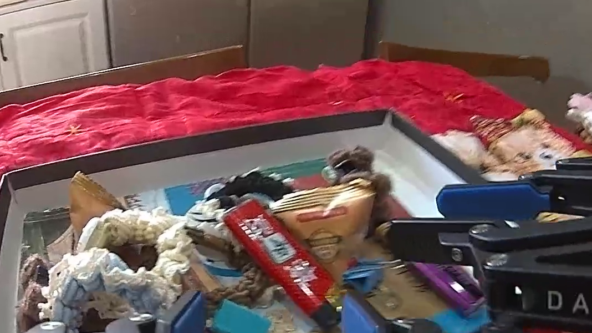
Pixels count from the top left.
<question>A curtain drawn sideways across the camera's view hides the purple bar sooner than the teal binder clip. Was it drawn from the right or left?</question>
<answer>right</answer>
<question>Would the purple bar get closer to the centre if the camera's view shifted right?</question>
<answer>yes</answer>
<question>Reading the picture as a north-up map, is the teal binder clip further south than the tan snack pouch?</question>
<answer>yes</answer>
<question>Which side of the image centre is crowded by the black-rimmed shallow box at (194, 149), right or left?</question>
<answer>left</answer>
